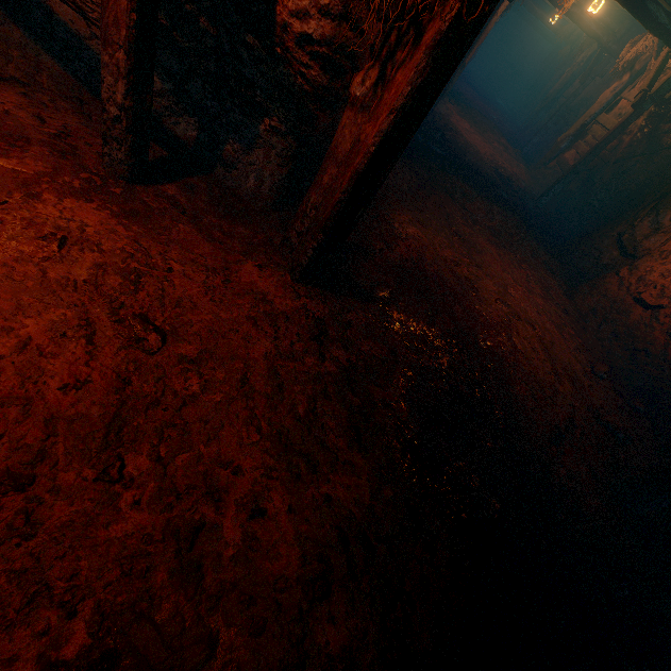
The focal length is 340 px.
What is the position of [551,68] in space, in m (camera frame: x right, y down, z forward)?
(12.46, -15.43, 19.72)

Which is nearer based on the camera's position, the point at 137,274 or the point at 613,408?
the point at 137,274

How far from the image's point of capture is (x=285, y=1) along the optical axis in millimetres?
2259

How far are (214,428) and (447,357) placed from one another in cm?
243

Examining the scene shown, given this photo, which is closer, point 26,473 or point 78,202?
point 26,473

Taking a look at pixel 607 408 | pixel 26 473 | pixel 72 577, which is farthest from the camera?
pixel 607 408

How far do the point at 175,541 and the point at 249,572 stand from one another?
38 centimetres

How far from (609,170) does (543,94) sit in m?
14.4

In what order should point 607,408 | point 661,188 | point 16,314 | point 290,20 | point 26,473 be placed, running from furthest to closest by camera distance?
1. point 661,188
2. point 607,408
3. point 290,20
4. point 16,314
5. point 26,473

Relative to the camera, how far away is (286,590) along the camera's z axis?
157cm

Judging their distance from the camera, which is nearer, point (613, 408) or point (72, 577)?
point (72, 577)

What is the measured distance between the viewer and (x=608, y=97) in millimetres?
9980

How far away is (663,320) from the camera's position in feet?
16.9

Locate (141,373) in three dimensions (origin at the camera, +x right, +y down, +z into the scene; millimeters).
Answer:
(-1128, 223, 1974)

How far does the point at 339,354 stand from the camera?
109 inches

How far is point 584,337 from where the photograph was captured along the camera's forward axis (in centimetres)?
557

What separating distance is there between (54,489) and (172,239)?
1.77 metres

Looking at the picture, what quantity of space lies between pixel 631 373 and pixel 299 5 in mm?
6241

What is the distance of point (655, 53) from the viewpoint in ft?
28.7

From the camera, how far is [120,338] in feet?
6.55

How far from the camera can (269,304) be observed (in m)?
2.64

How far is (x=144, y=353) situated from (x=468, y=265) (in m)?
4.37

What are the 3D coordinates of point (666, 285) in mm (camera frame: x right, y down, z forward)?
(5075, -767, 5254)
